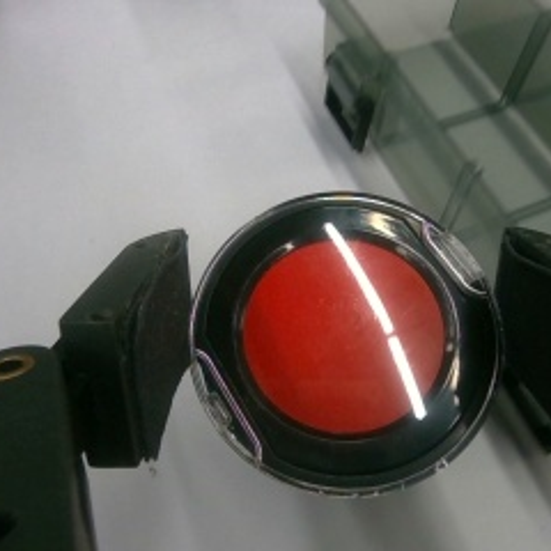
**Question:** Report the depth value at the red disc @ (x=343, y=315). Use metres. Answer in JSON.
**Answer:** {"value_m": 0.089}

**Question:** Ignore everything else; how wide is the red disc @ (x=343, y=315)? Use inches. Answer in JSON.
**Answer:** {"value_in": 1.4}

